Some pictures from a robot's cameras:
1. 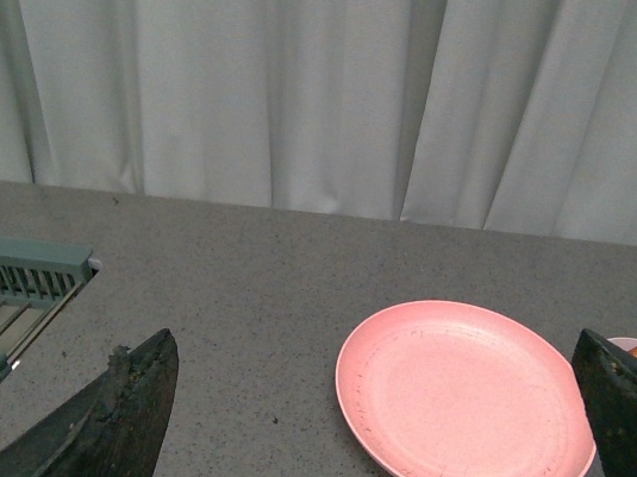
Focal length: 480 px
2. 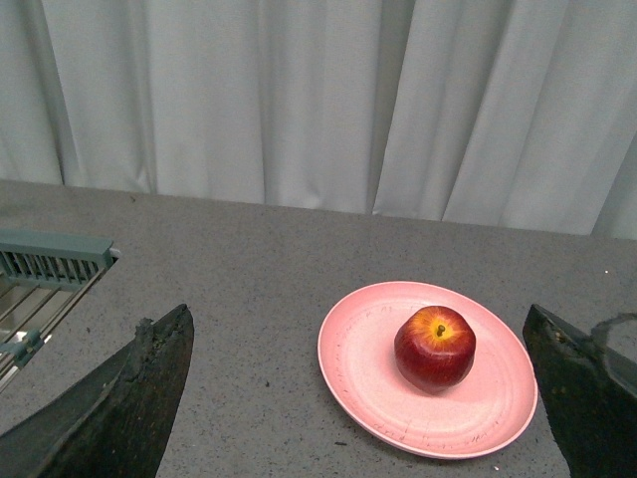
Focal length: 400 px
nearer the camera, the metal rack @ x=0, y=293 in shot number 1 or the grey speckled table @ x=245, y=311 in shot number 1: The grey speckled table
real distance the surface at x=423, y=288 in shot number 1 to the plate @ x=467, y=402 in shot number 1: 18.4cm
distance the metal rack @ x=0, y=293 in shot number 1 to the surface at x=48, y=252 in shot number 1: 10.6cm
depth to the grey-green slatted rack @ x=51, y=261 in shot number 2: 62.1cm
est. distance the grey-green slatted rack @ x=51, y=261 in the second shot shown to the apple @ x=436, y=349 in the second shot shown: 59.1cm
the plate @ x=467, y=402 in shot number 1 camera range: 43.0cm
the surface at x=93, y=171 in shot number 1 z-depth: 77.3cm
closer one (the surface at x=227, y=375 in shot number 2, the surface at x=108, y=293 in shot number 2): The surface at x=227, y=375 in shot number 2
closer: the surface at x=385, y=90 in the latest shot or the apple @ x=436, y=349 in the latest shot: The apple @ x=436, y=349 in the latest shot
